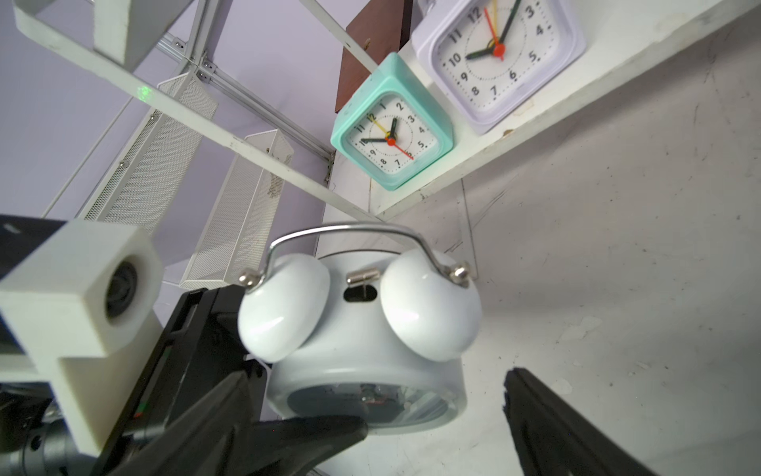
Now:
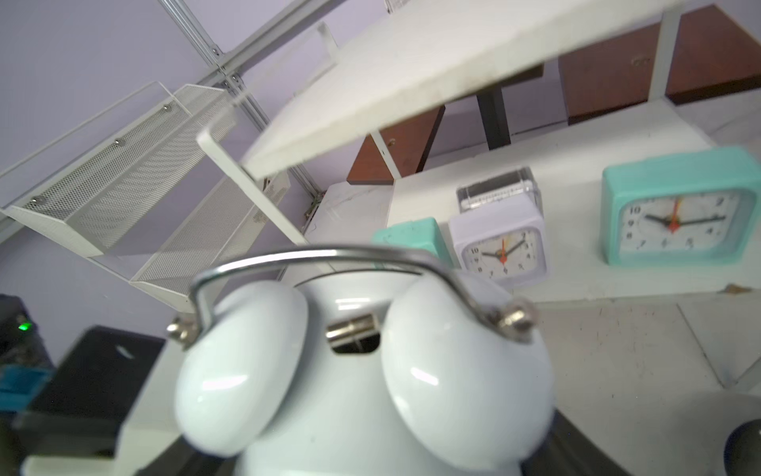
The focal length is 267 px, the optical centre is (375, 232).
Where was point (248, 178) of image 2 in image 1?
[111, 62]
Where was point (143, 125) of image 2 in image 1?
[139, 141]
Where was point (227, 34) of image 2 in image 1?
[180, 19]
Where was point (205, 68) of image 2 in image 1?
[176, 66]
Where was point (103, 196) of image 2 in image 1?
[113, 210]
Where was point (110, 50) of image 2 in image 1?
[84, 81]
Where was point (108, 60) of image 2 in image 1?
[85, 91]
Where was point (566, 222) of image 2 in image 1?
out of view
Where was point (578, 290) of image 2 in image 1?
[636, 37]
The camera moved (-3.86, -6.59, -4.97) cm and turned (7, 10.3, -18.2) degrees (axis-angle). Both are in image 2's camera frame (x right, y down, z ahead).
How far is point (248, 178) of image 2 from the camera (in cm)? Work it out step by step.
Same point in image 1: (111, 62)
Lens distortion: small, but non-square pixels can throw off triangulation
Depth by eye ~ 16.0 cm
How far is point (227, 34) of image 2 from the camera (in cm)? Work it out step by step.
Same point in image 1: (180, 19)
Lens distortion: small, but non-square pixels can throw off triangulation
Depth by eye ~ 60.4 cm
